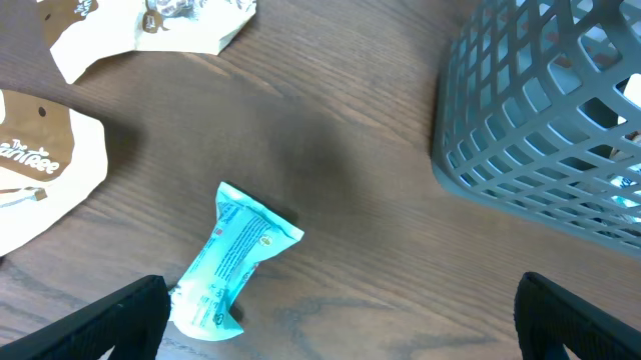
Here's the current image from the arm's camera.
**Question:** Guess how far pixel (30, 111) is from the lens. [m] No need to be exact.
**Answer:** 0.26

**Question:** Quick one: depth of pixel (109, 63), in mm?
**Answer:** 323

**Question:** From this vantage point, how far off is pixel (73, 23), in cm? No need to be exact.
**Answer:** 30

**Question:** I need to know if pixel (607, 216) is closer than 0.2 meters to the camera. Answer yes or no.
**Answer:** no

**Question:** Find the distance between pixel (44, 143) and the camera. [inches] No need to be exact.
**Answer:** 10

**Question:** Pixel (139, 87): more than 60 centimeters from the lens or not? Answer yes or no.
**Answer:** no

